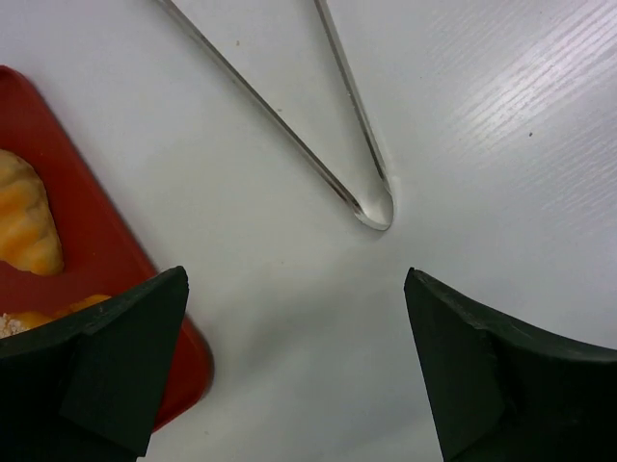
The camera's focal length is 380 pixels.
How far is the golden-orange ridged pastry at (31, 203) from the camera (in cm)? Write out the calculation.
True size ≈ 8.3 cm
Endpoints: (31, 166), (31, 271)
Size in pixels = 271 - 166 = 105 px
Distance from the camera = focal length * true size / size in pixels = 380 * 8.3 / 105 = 30.0 cm
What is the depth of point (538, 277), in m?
0.189
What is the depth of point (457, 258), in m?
0.201
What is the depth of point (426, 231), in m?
0.206
